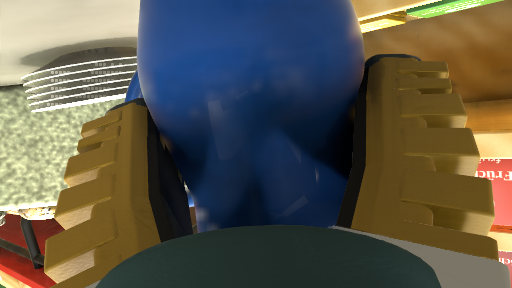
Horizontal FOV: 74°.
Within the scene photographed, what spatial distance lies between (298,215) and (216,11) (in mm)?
60

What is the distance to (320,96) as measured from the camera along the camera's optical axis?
8.9cm

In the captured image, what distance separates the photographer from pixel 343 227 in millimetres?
62

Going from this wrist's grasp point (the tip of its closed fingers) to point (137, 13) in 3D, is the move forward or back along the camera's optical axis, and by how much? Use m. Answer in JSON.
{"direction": "forward", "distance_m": 0.095}

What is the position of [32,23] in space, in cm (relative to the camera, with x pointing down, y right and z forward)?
(-6.8, -12.7, 19.3)

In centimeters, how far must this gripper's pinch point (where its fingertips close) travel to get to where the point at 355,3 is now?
17.6

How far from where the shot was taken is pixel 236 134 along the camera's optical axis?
0.290 ft

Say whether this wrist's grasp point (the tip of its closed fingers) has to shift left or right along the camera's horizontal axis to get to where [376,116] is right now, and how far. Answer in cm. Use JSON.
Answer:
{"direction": "right", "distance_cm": 2.9}

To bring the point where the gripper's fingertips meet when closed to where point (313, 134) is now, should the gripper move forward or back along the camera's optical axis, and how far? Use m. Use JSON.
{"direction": "back", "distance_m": 0.027}

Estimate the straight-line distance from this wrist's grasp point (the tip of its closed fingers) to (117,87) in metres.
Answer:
0.213

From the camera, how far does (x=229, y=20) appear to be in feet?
0.265

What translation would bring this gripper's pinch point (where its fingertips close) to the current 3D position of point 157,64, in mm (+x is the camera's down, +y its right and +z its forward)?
(-16, -28, -28)

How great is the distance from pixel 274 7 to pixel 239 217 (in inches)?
2.30

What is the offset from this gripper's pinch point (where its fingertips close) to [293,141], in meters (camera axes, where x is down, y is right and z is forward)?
(0.004, 0.008, -0.028)

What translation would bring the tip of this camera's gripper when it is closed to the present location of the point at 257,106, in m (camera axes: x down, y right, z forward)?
(-0.004, -0.002, -0.033)

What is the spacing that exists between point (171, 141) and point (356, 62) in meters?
0.058

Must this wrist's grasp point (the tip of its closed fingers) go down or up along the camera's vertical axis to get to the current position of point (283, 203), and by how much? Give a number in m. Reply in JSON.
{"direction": "down", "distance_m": 0.022}

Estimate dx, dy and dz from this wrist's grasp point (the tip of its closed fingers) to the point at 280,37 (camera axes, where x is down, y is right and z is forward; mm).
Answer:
(-21, 4, -37)

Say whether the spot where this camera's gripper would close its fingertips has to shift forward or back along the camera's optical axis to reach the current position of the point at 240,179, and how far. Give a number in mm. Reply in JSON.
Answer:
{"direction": "back", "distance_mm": 24}

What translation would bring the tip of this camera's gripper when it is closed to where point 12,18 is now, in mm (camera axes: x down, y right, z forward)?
(-61, -129, 59)
